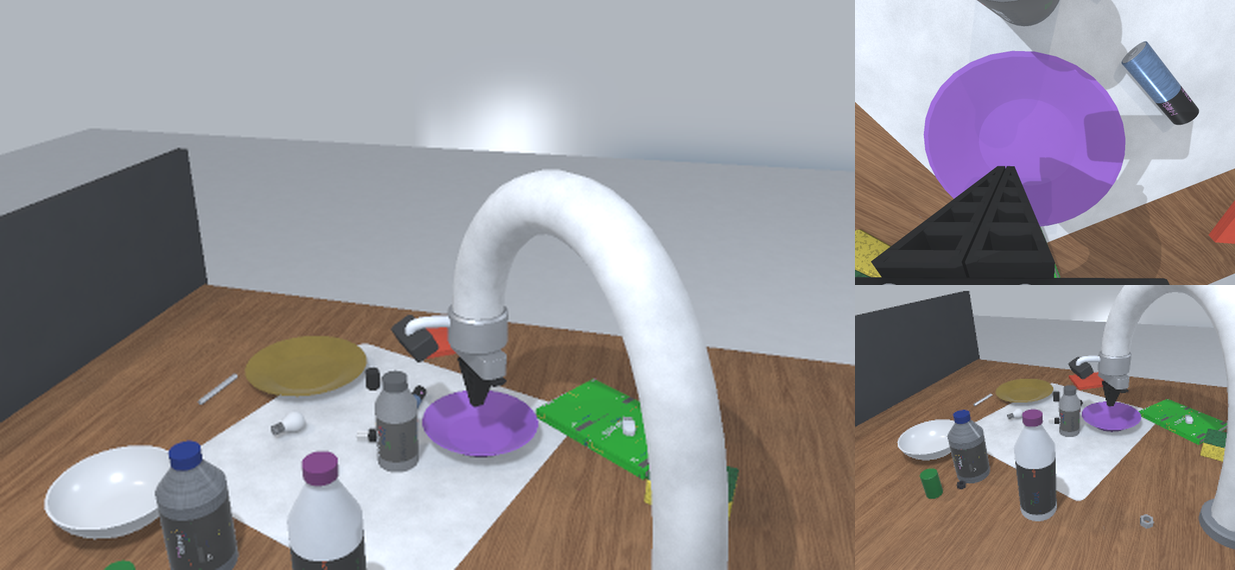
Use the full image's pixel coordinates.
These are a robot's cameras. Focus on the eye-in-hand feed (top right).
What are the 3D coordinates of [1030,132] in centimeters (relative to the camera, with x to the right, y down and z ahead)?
(-1.1, -0.9, 15.2)

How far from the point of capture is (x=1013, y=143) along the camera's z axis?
0.16 meters

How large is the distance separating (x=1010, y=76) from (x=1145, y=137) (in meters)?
0.12

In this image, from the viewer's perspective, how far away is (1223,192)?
0.19 m

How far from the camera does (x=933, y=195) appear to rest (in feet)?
0.62

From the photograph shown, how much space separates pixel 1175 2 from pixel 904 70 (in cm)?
18.8

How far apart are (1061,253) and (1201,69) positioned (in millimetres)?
234

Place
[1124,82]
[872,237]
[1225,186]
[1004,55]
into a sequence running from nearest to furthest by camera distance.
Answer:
[1004,55], [1124,82], [1225,186], [872,237]

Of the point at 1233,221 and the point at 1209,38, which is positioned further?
the point at 1233,221

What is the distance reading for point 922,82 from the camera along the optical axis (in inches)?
5.45

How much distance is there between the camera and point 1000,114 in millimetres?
145

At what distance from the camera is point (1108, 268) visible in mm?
246

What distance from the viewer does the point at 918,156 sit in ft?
0.55

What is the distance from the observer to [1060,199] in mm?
172

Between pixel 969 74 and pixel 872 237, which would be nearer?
pixel 969 74

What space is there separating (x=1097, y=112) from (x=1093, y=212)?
0.392 feet

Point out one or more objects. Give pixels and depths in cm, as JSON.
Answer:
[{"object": "battery", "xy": [1160, 84], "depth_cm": 12.2}, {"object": "plate", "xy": [1027, 131], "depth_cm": 15.2}]

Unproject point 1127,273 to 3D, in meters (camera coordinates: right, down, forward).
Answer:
(0.112, 0.176, 0.251)
